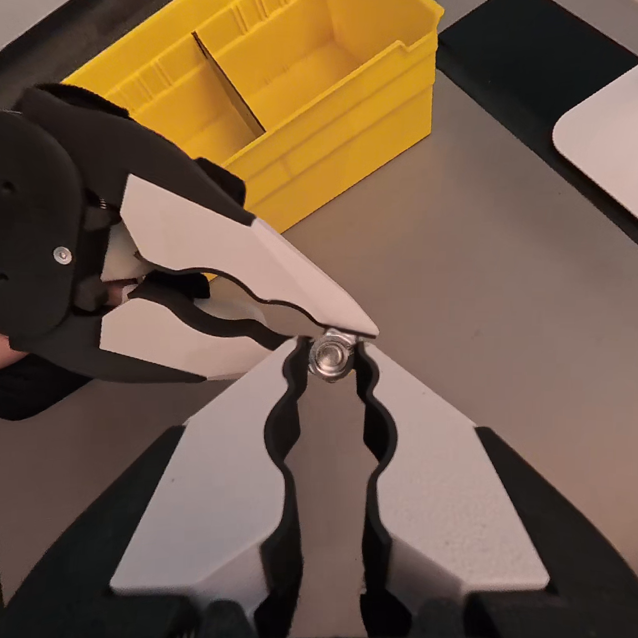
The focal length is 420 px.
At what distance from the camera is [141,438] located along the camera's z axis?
1.202 feet

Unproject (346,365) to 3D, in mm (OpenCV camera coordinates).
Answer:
(10, 18, 145)

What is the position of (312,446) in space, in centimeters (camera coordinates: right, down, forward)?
(-0.4, 10.2, 31.7)

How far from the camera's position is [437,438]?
8.7 cm

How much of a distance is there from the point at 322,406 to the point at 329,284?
0.18 metres

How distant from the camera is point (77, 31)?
2341 mm

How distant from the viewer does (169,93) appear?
1.556 ft

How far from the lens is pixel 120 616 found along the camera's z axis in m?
0.06

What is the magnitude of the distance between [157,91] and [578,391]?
475 millimetres

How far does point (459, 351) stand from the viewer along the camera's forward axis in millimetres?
315

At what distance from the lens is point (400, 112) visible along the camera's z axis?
1.224ft

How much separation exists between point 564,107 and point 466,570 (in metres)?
0.43

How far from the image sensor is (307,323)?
377 millimetres

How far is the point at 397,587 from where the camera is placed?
66 millimetres

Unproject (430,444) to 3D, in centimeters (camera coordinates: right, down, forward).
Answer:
(2.4, 2.7, 8.5)
